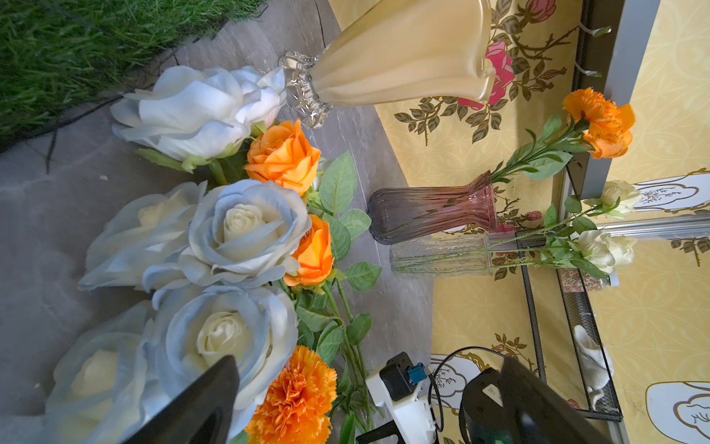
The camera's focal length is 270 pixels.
Tell me how far into the scene the point at (x=536, y=156) sits, measured from the camera. A rough figure will do. Write numbers in words.
Answer:
three hundred sixty-nine millimetres
What is the distance between the camera and the point at (x=397, y=347)? A rough figure will do. Write numbers in words.
Answer:
five hundred fifty-six millimetres
please estimate depth for the point at (x=582, y=214)
A rough figure will do. Write numbers in words.
Answer:
five hundred twenty-four millimetres
